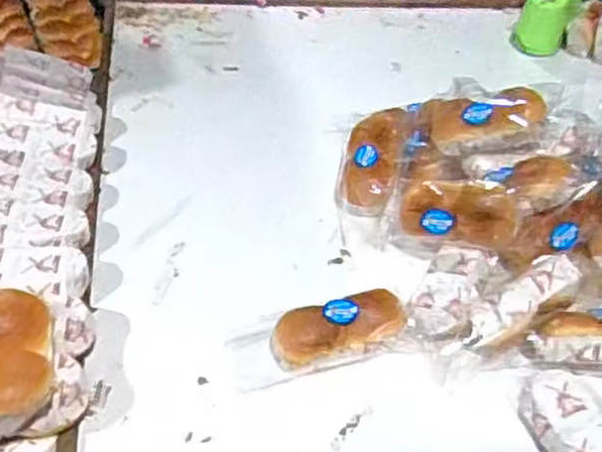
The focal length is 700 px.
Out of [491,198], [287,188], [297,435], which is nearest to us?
[297,435]

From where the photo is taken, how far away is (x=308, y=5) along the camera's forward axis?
134.0 centimetres

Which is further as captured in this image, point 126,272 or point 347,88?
point 347,88

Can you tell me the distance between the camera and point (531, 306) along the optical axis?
0.727m

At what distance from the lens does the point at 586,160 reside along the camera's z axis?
0.841m

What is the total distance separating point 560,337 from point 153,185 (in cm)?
55.0

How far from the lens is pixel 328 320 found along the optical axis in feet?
2.480

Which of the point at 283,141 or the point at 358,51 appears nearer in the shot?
the point at 283,141

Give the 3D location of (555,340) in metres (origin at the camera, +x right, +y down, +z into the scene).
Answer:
(0.270, 0.122, 0.737)

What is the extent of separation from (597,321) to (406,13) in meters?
0.780

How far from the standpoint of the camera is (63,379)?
670mm

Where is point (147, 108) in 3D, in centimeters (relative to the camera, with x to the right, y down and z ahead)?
(-23.2, -17.8, 108.1)

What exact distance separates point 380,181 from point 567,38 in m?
0.583

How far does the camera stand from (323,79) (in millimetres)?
1191

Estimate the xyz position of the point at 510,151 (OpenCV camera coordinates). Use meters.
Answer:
(0.260, -0.092, 0.861)

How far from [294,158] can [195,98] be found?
0.217 meters

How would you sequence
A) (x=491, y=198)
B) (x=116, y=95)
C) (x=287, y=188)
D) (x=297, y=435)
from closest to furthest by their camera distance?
(x=297, y=435) → (x=491, y=198) → (x=287, y=188) → (x=116, y=95)

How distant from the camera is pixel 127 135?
102.4 cm

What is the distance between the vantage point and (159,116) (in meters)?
1.071

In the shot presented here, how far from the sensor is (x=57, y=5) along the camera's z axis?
1.672 m

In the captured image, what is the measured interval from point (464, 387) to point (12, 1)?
55.04 inches

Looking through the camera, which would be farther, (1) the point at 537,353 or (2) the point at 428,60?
(2) the point at 428,60

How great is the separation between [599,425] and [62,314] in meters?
0.548
